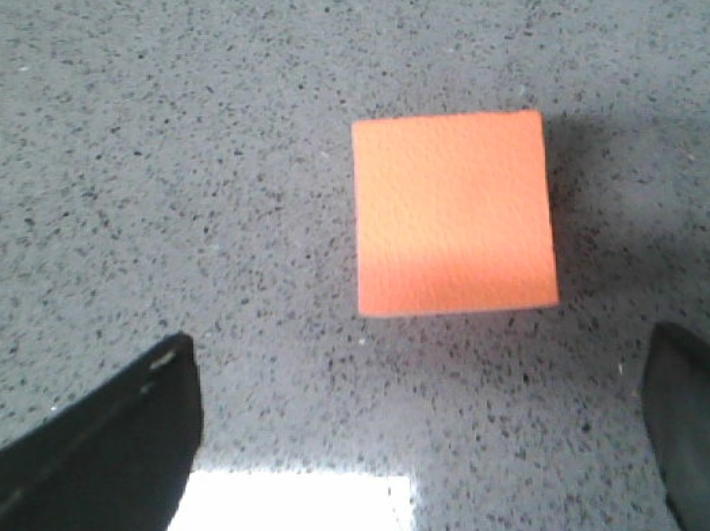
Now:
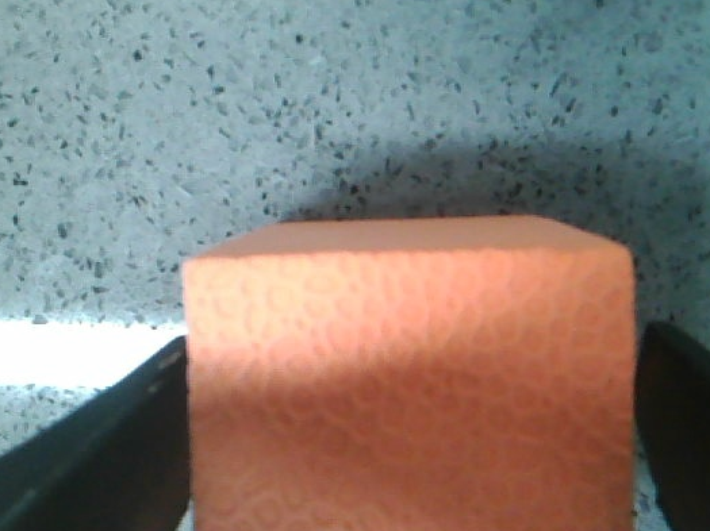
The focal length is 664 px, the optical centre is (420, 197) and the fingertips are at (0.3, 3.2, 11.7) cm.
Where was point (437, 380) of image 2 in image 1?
[459, 168]
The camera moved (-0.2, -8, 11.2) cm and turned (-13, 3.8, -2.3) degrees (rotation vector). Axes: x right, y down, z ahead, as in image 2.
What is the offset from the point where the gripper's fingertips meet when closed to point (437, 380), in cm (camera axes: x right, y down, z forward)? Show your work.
Same point in image 1: (459, 168)
Lens distortion: small
Corrected for the turn = (459, 168) rotated by (13, -3.8, 2.3) degrees = (420, 14)
Disparity in y = 14 - 380 = -366 px
Pixels from centre = 14 - 197 = -183 px
Depth = (focal length * move down - pixels from centre * move ahead) / disparity = (664 * (-8) - (-183) * 11.2) / (-366) = (-5312 - (-2049.6)) / (-366) = -3262.4 / (-366) = 8.9 cm
Right of the camera = (x - centre x) * depth / focal length = (437 - 420) * 8.9 / 664 = 0.2 cm
Down from the camera = (y - centre y) * depth / focal length = (380 - 197) * 8.9 / 664 = 2.5 cm
Offset = (right, down, depth) - fingertips = (0.2, 2.5, 8.9) - (0.3, 3.2, 11.7) = (-0.1, -0.7, -2.8) cm
If I closed now, would that point be between the fingertips? maybe
